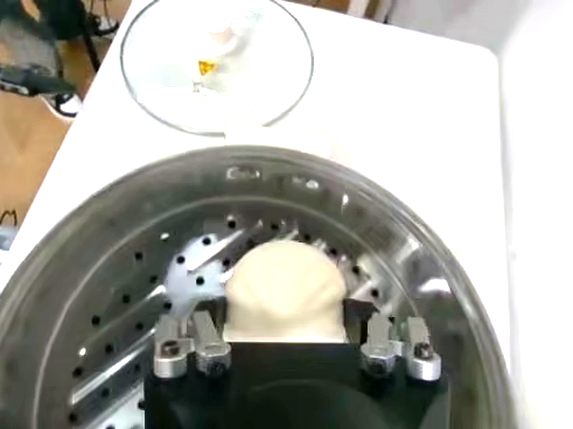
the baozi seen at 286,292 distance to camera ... 8.9 in
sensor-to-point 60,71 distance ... 52.2 in
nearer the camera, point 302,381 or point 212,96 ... point 302,381
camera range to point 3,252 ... 37.9 in
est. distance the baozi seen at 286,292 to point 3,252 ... 41.1 in
